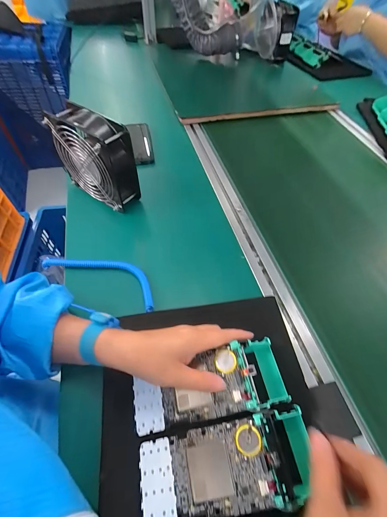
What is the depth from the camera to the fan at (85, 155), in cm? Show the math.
Opposite edges: (68, 101), (121, 211)
Physical span parallel to the image plane ≈ 22.2 cm
Apparent span = √((121 - 68)² + (211 - 101)²) = 122 px
Focal length ≈ 250 px
Distance from the camera = focal length · physical span / apparent span = 250 · 22.2 / 122 = 45.5 cm
